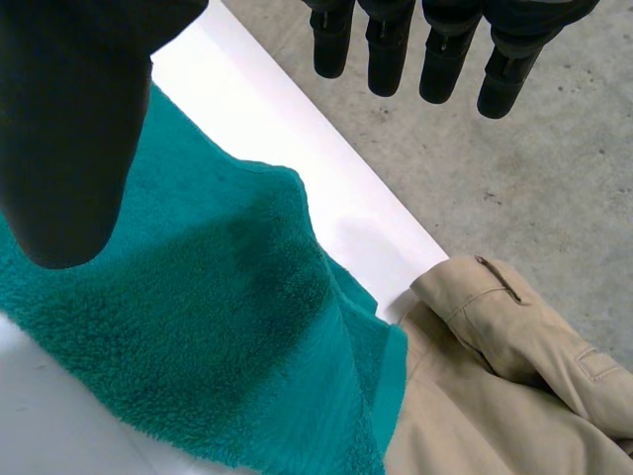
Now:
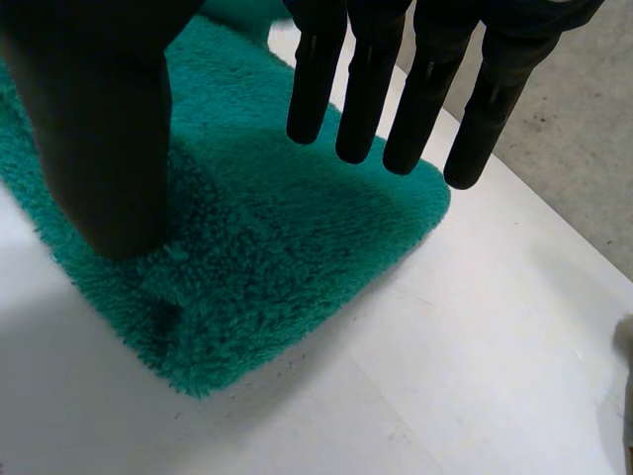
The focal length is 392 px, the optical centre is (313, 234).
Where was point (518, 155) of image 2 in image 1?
[367, 143]
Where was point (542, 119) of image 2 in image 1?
[386, 111]
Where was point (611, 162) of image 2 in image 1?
[438, 154]
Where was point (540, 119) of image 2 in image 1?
[384, 111]
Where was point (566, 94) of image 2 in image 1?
[404, 90]
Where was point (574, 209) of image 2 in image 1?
[410, 195]
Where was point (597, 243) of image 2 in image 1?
[428, 226]
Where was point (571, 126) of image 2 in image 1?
[408, 119]
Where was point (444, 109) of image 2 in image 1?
[304, 94]
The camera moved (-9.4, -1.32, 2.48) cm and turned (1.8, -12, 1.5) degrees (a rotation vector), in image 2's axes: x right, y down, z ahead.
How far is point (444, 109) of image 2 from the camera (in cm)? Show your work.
In image 1: (304, 94)
Lens distortion: small
Corrected for the turn = (304, 94) rotated by (-1.8, 12, -1.5) degrees = (383, 105)
Parallax in x = 383 - 444 = -61 px
Pixels from centre = 383 - 313 = 70 px
Depth = (focal length × move right - pixels from centre × move ahead) / parallax = (392 × (-9.4) - 70 × 2.48) / (-61) = (-3684.8 - 173.6) / (-61) = -3858.4 / (-61) = 63.3 cm
